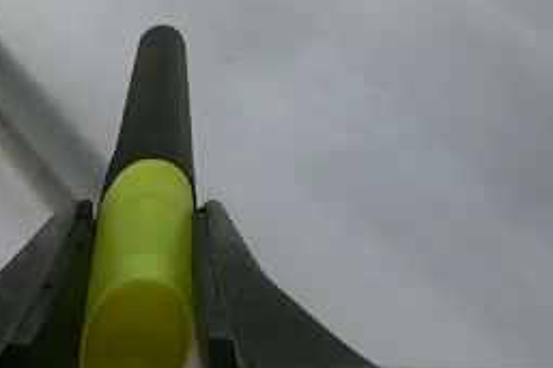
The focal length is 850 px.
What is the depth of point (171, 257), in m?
0.118
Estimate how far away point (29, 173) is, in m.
0.572
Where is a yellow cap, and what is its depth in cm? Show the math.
Position in the image: (149, 289)
Opposite edges: (91, 281), (190, 294)
Size in pixels = sqrt((190 - 91)**2 + (294 - 281)**2) = 100 px
Actual size ~ 1.3 cm
Depth = focal length * actual size / size in pixels = 850 * 1.3 / 100 = 11.1 cm
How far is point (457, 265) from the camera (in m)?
0.370
